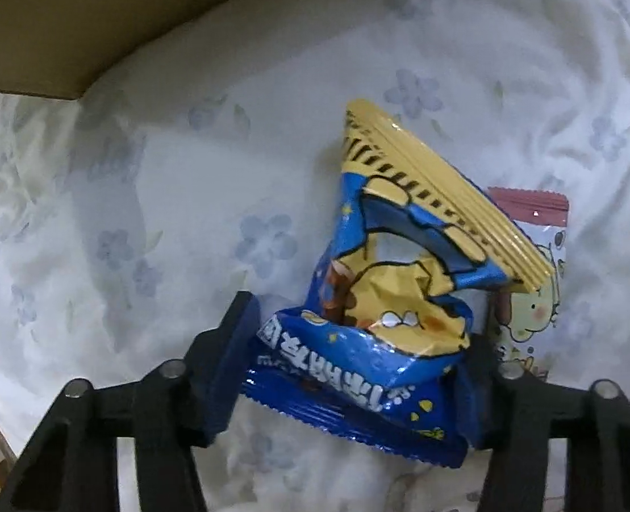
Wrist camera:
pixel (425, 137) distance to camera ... 11.7 cm
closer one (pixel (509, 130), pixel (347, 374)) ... pixel (347, 374)
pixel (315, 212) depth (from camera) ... 12.1 cm
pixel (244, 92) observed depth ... 12.0 cm
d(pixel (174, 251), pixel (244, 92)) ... 6.5 cm
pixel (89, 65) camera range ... 10.4 cm
